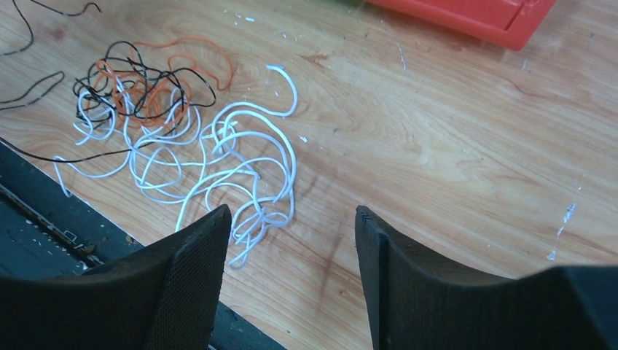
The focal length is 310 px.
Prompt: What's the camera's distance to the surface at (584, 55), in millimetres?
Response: Approximately 231 millimetres.

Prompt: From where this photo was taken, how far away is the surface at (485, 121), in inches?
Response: Approximately 9.1 inches.

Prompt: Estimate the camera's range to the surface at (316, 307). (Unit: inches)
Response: Approximately 8.7 inches.

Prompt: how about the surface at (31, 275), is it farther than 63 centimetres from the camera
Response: No.

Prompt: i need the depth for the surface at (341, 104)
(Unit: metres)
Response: Approximately 0.250 metres.

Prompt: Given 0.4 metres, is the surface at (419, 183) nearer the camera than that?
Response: Yes.

